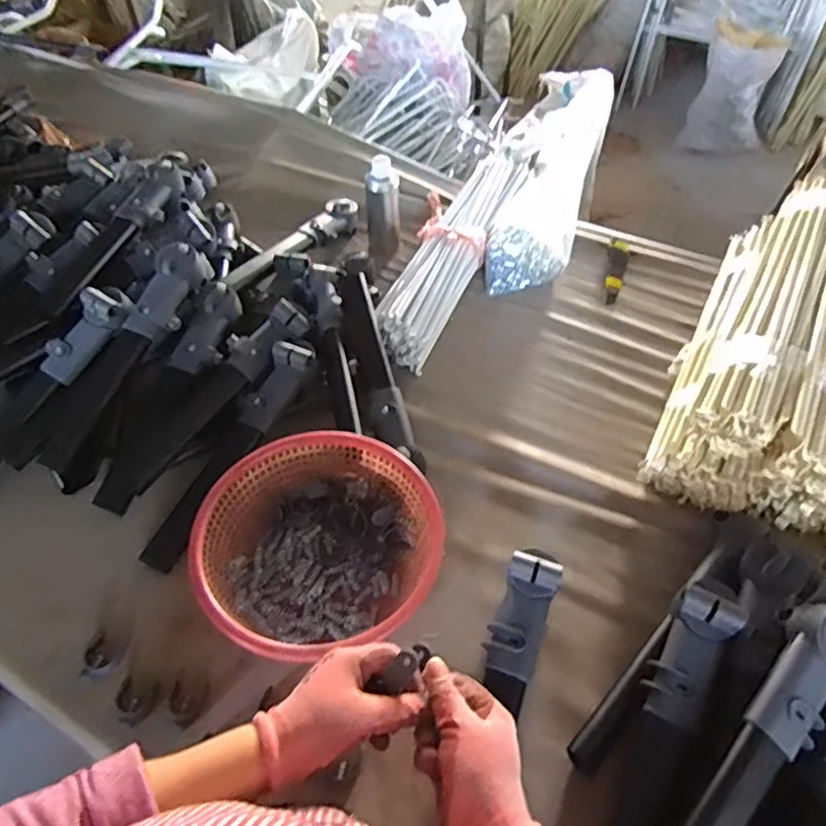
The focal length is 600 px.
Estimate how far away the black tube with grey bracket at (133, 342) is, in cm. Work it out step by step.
Edges: (198, 251), (37, 461)
Actual span ≈ 40.9 cm
Apparent span = √((198 - 37)² + (461 - 251)²) = 265 px
Distance from the camera = focal length · actual span / apparent span = 600 · 40.9 / 265 = 92.6 cm
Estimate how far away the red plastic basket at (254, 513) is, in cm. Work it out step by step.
Edges: (186, 550), (444, 550)
Actual span ≈ 33.4 cm
Apparent span = 444 - 186 = 258 px
Distance from the camera = focal length · actual span / apparent span = 600 · 33.4 / 258 = 77.7 cm
